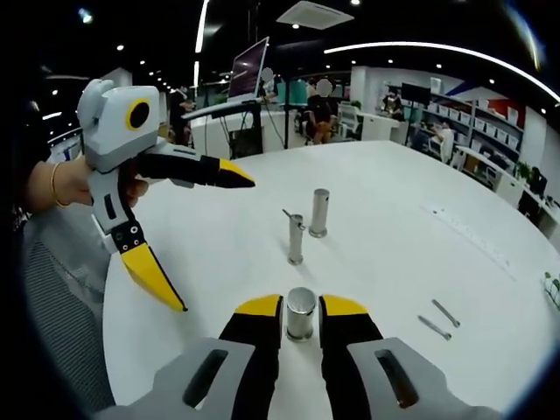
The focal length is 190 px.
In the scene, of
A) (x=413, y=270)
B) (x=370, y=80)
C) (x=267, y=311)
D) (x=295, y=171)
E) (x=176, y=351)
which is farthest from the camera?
(x=370, y=80)

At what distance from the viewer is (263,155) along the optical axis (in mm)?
554

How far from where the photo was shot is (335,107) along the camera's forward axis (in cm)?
218.6

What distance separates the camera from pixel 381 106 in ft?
12.161

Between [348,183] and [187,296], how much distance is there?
1.211 feet

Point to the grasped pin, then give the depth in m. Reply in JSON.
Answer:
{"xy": [299, 318], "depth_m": 0.105}

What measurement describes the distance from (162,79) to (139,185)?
5669 millimetres

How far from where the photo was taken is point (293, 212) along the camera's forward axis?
0.302 meters

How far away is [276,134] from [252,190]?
1.739 meters

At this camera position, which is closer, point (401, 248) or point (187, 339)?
point (187, 339)

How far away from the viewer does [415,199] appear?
34.6 cm

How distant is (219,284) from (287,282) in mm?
77

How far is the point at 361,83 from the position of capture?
4529 millimetres

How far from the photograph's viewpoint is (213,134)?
1.670m

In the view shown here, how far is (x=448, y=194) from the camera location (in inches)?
14.92

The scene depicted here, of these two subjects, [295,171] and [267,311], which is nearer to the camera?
[267,311]

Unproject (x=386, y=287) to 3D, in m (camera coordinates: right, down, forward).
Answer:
(0.108, 0.085, 0.180)

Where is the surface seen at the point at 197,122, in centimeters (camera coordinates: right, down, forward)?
(-114.7, -111.2, 184.6)
